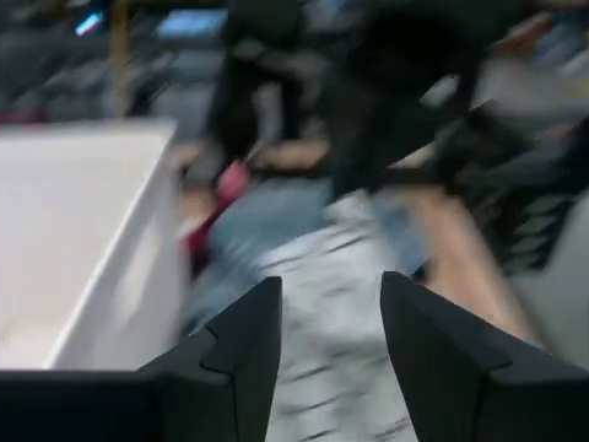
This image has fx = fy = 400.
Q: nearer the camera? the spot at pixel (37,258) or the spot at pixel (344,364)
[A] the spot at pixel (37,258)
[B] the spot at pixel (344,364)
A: B
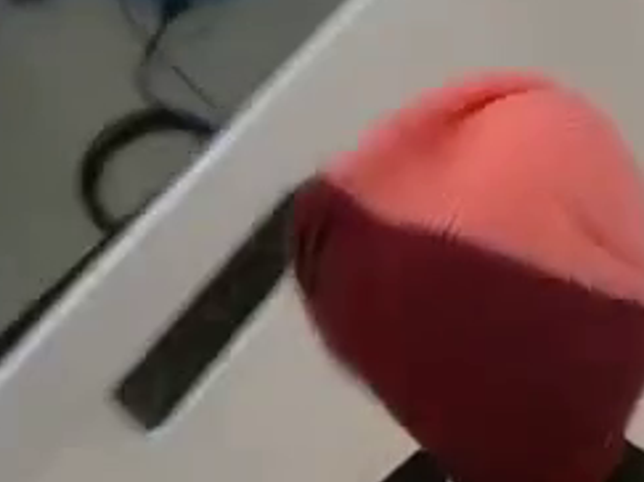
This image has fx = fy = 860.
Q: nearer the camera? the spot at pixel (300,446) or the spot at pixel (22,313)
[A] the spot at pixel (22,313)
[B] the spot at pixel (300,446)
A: B
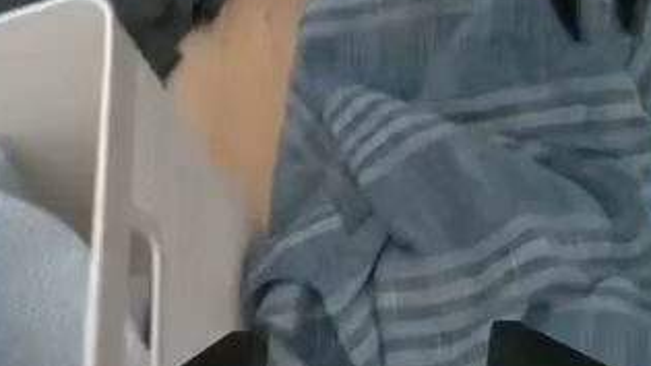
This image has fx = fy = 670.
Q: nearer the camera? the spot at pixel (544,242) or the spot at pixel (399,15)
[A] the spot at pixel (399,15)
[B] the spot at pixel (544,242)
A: B
